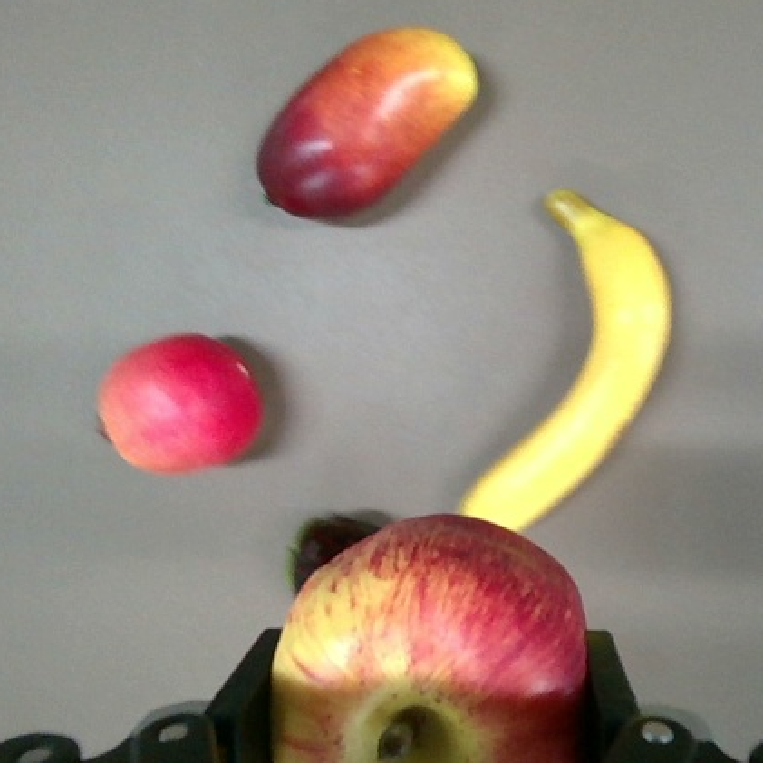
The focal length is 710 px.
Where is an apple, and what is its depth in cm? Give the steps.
Location: (430, 660)
Opposite edges: (272, 680), (584, 680)
Span in pixels = 584 - 272 = 312 px
Physical span ≈ 6.0 cm
Depth = focal length × physical span / span in pixels = 710 × 6.0 / 312 = 13.7 cm
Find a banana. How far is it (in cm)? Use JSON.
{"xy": [555, 457], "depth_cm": 36.3}
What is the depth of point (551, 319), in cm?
38.8
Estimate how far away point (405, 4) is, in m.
0.375
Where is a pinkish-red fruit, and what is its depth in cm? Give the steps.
Location: (180, 406)
Opposite edges: (102, 423), (255, 385)
Span in pixels = √((255 - 102)² + (423 - 385)²) = 158 px
Physical span ≈ 7.8 cm
Depth = focal length × physical span / span in pixels = 710 × 7.8 / 158 = 35.1 cm
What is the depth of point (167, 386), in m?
0.348
